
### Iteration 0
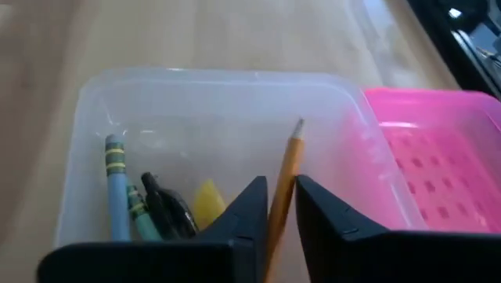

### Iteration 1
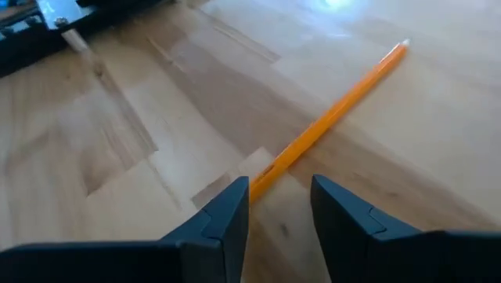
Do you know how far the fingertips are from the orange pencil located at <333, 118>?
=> roughly 4.9 centimetres
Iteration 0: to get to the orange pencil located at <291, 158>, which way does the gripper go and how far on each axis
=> 0.5 centimetres to the right, 1.2 centimetres up, 0.1 centimetres forward
